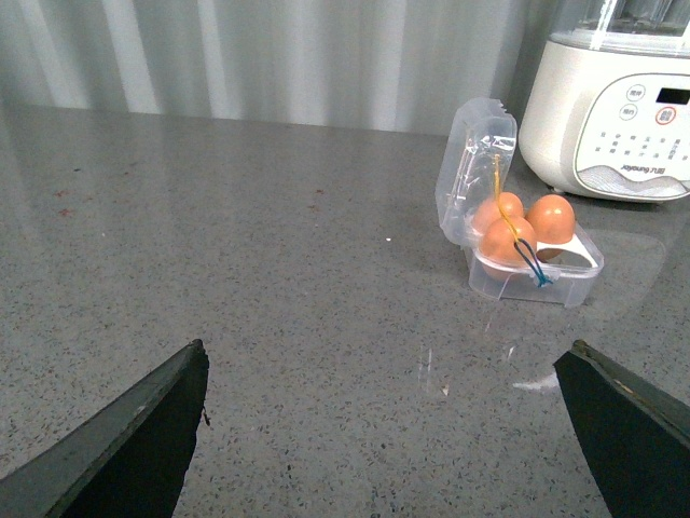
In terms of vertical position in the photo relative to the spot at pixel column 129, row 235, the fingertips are further down.
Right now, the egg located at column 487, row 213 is 266 millimetres from the gripper tips.
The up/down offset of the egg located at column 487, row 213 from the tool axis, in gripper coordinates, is 64 millimetres down.
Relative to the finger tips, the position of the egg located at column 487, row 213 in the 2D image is higher.
